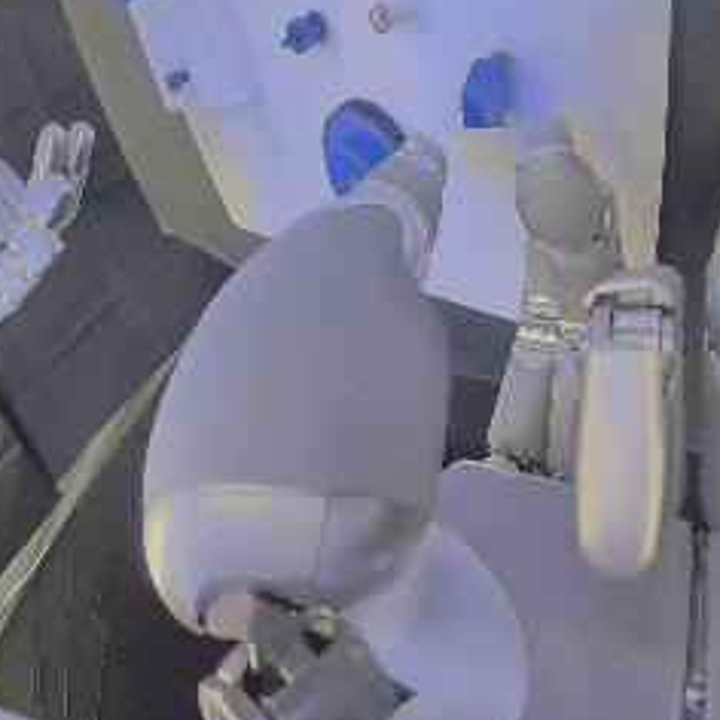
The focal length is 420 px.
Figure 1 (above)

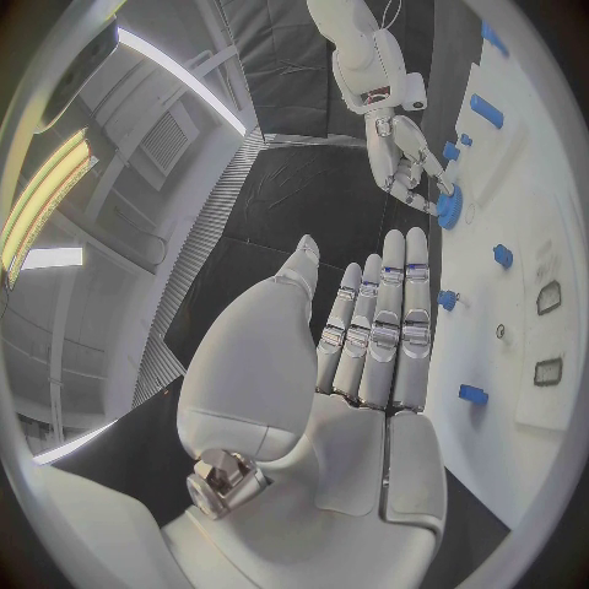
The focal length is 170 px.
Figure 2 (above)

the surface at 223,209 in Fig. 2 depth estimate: 127 centimetres
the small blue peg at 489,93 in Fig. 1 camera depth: 12 centimetres
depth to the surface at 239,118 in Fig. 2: 146 centimetres
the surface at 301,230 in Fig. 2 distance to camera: 87 centimetres
